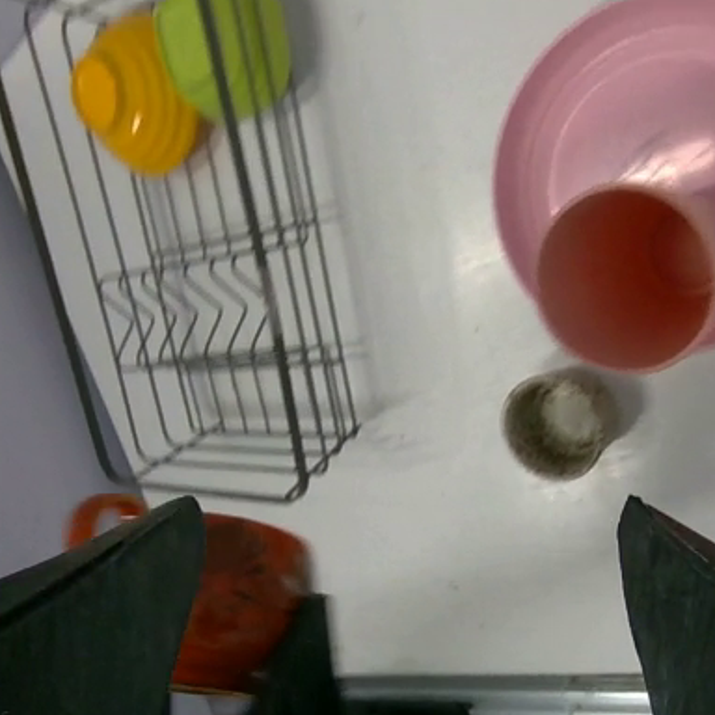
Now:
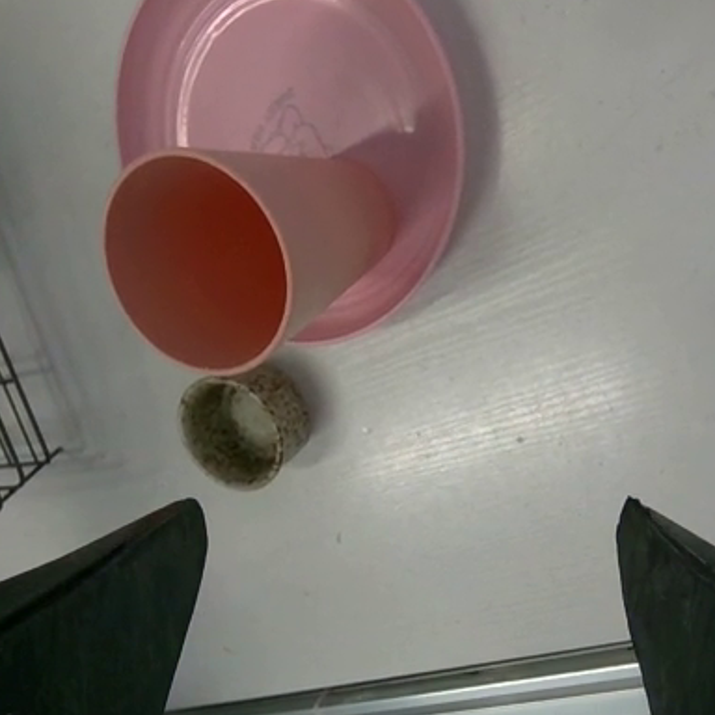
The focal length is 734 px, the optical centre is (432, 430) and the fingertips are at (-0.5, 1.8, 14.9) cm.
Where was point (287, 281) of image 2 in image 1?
[712, 300]
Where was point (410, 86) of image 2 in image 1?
out of view
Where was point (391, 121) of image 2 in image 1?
out of view
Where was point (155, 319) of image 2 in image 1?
[567, 322]
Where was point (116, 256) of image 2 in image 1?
[548, 268]
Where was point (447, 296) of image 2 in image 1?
out of view
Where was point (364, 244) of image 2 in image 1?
out of view
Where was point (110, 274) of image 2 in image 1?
[544, 282]
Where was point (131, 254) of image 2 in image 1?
[562, 267]
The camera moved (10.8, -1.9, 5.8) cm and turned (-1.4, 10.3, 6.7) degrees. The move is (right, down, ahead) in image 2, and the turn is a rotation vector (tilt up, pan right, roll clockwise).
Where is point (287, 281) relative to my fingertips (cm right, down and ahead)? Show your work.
Same point in image 1: (712, 300)
Lens distortion: small
Corrected for the turn = (712, 300) rotated by (1.4, -10.3, -6.7) degrees = (553, 265)
Parallax in x = 553 - 287 = 266 px
Pixels from centre = 553 - 432 = 121 px
Depth = (focal length * move right - pixels from centre * move ahead) / parallax = (734 * 10.8 - 121 * 5.8) / 266 = (7927.2 - 701.8) / 266 = 7225.4 / 266 = 27.2 cm
Right of the camera = (x - centre x) * depth / focal length = (287 - 432) * 27.2 / 734 = -5.4 cm
Down from the camera = (y - centre y) * depth / focal length = (281 - 430) * 27.2 / 734 = -5.5 cm
From the fingertips = (right, down, depth) - fingertips = (-5.4, -5.5, 27.2) - (-0.5, 1.8, 14.9) = (-4.9, -7.3, 12.3) cm
Between the fingers? no
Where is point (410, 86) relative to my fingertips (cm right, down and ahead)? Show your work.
Same point in image 1: out of view, so can't triangulate
Depth ≈ 34.6 cm
Right of the camera = (x - centre x) * depth / focal length = (410 - 432) * 34.6 / 734 = -1.0 cm
Down from the camera = (y - centre y) * depth / focal length = (86 - 430) * 34.6 / 734 = -16.2 cm
From the fingertips = (right, down, depth) - fingertips = (-1.0, -16.2, 34.6) - (-0.5, 1.8, 14.9) = (-0.5, -18.0, 19.7) cm
Between the fingers? no
